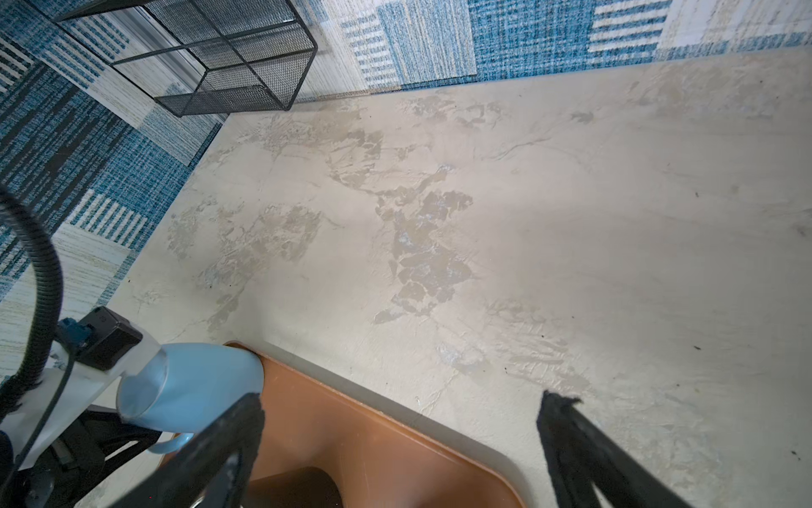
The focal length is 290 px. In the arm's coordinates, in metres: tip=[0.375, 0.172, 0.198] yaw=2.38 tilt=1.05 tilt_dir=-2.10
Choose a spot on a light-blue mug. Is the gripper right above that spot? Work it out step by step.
Light-blue mug: pixel (196, 378)
Going straight down, the gripper lands at: (478, 423)
Gap right in the image ≈ -0.239 m
Gap up in the image ≈ 0.036 m
Image right, in the arm's axes = (cos(yaw), sin(yaw)) = (cos(2.38), sin(2.38)) = (-0.724, 0.690)
Image up, in the arm's axes = (-sin(yaw), cos(yaw)) = (-0.690, -0.724)
Move = gap right × image right + gap up × image up = -0.239 × (-0.724, 0.690) + 0.036 × (-0.690, -0.724) = (0.148, -0.191) m
New position = tip + move = (0.375, 0.172) + (0.148, -0.191) = (0.523, -0.019) m
Length of the move = √(0.148² + (-0.191)²) = 0.242 m
Lined up (within 0.02 m)? 0.242 ≥ 0.02, so no
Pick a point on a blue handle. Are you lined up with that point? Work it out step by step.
Blue handle: pixel (159, 448)
Going straight down, the gripper lands at: (478, 423)
Gap right in the image ≈ -0.309 m
Gap up in the image ≈ -0.017 m
Image right, in the arm's axes = (cos(yaw), sin(yaw)) = (cos(2.38), sin(2.38)) = (-0.724, 0.690)
Image up, in the arm's axes = (-sin(yaw), cos(yaw)) = (-0.690, -0.724)
Move = gap right × image right + gap up × image up = -0.309 × (-0.724, 0.690) + (-0.017) × (-0.690, -0.724) = (0.235, -0.201) m
New position = tip + move = (0.375, 0.172) + (0.235, -0.201) = (0.610, -0.029) m
Length of the move = √(0.235² + (-0.201)²) = 0.309 m
Lined up (within 0.02 m)? 0.309 ≥ 0.02, so no
